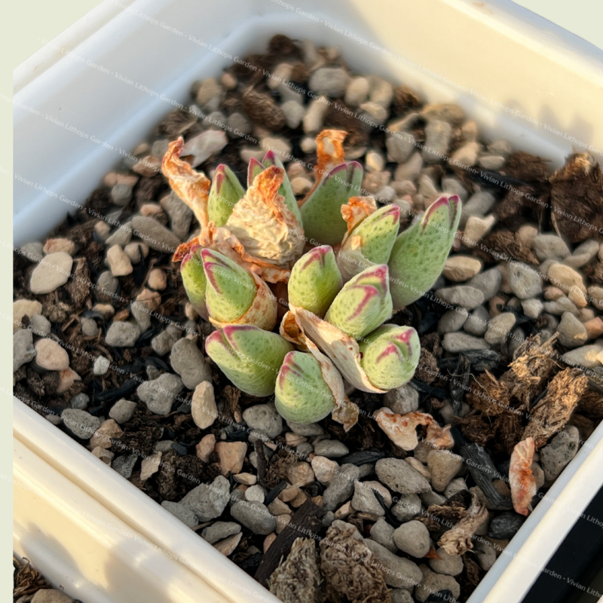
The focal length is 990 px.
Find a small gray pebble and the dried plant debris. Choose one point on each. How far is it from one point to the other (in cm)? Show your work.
Small gray pebble: at (254, 517), depth ≈ 12.9 cm
Dried plant debris: at (515, 380), depth ≈ 13.7 cm
Difference across the image ≈ 4.0 cm
Depth difference = 13.7 - 12.9 = 0.8 cm
Total distance = sqrt(difference across the image^2 + depth difference^2) = sqrt(4.0^2 + 0.8^2) = 4.1 cm
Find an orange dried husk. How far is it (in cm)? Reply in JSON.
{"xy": [327, 371], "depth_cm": 12.4}
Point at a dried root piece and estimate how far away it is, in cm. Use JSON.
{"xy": [556, 405], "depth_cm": 13.4}
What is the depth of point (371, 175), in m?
0.16
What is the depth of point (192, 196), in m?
0.13
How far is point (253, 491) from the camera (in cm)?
13.1
